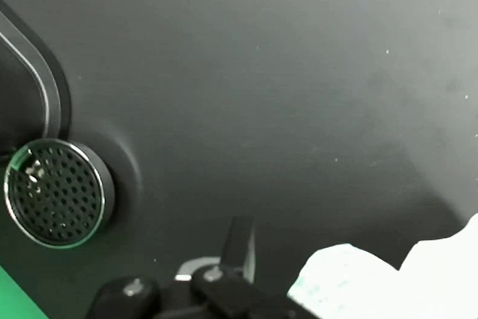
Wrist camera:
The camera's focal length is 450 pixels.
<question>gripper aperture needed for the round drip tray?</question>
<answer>From the image, the width of the round drip tray is estimated at 8.9 centimeters.</answer>
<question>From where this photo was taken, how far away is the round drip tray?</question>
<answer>The estimated depth of the round drip tray from the camera is 35.9 centimeters.</answer>
